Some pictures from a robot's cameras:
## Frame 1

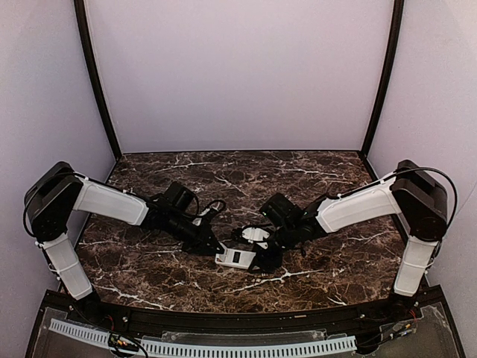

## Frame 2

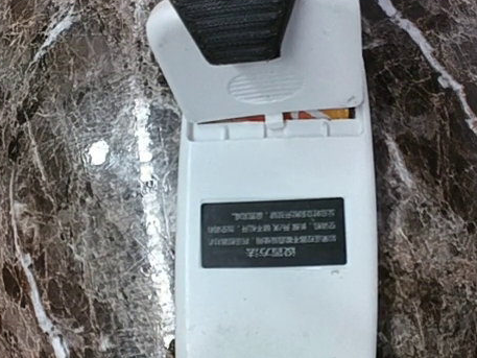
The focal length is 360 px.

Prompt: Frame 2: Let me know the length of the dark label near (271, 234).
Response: roughly 37 millimetres

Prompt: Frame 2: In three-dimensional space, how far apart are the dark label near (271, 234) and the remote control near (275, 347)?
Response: roughly 29 millimetres

